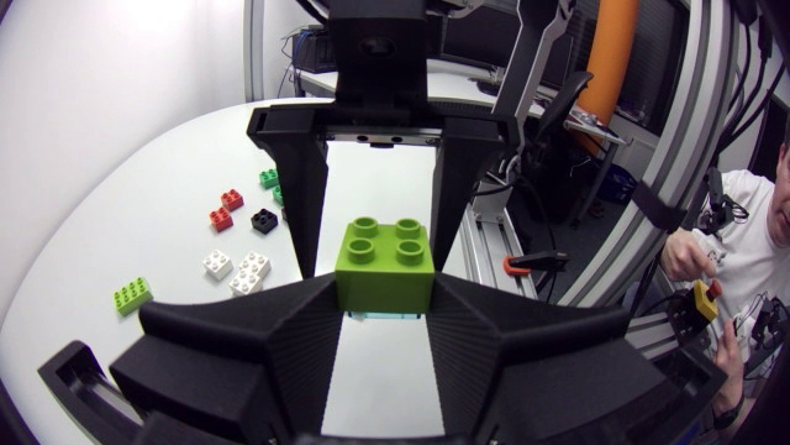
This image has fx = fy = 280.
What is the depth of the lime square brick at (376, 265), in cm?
9.1
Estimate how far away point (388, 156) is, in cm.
65.0
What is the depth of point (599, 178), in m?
1.435
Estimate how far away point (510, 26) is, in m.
1.361
